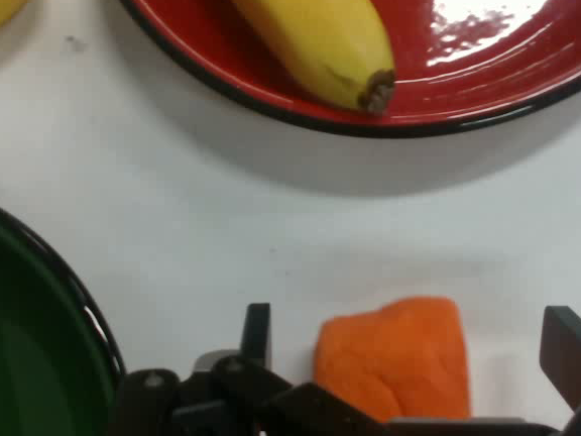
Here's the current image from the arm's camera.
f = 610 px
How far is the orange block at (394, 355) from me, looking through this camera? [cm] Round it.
19

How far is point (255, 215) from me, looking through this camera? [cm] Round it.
25

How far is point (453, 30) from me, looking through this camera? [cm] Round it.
24

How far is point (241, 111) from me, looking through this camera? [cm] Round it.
25

